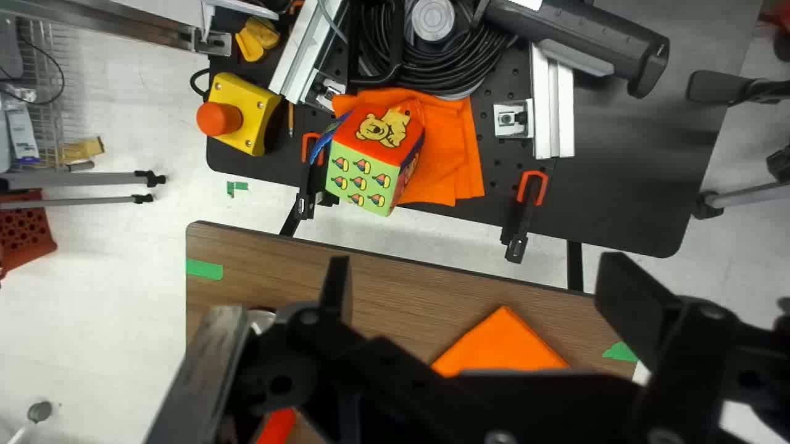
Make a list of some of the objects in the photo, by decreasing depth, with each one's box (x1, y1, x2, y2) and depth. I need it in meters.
1. red plastic basket: [0, 190, 57, 279], 1.523 m
2. metal wire rack: [10, 18, 84, 171], 1.445 m
3. green tape: [186, 258, 223, 281], 0.667 m
4. black and orange clamp: [280, 133, 339, 236], 0.585 m
5. orange cloth: [432, 306, 568, 377], 0.585 m
6. orange cloth: [333, 88, 484, 206], 0.539 m
7. black and orange clamp: [501, 170, 549, 263], 0.520 m
8. coiled black cable: [360, 0, 513, 96], 0.496 m
9. colorful soft toy cube: [326, 104, 424, 216], 0.447 m

